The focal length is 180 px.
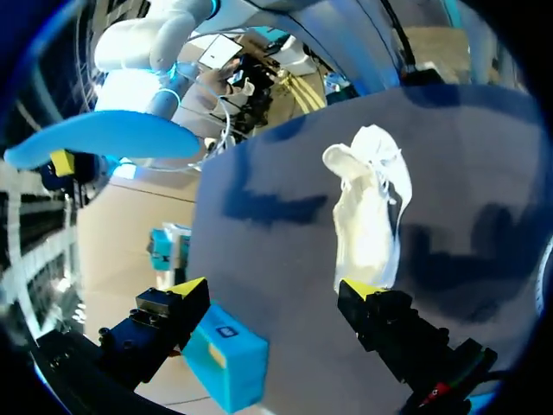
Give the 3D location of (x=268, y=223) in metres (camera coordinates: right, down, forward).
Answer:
(-0.018, 0.031, 0.489)

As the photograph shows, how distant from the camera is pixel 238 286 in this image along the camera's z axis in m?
0.537

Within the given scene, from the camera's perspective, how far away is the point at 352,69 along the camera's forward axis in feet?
1.648

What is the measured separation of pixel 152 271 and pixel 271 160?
235.5 centimetres

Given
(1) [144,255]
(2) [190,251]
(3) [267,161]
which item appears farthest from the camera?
(1) [144,255]

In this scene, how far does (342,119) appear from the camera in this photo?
0.369 m

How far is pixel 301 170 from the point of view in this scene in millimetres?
438

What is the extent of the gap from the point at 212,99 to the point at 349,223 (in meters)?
1.997

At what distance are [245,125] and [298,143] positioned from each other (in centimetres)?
187.7

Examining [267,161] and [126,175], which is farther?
[126,175]

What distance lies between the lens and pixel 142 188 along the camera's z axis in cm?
172.9

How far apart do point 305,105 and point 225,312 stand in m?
1.779

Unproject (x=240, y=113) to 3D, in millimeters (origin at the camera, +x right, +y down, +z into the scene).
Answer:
(-412, -1184, 1954)

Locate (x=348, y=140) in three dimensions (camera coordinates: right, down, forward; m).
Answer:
(0.160, -0.155, 0.352)

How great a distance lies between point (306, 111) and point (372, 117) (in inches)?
56.52

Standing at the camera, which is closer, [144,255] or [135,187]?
[135,187]

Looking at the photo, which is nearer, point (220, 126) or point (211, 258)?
point (211, 258)

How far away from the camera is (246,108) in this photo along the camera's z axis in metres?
1.903

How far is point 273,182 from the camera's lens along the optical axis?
502 millimetres

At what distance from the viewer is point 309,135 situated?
1.429 feet

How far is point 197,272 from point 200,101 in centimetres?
177.0

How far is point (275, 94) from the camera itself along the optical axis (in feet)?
6.378

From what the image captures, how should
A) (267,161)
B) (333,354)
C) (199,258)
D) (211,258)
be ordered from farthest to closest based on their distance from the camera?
(199,258)
(211,258)
(267,161)
(333,354)
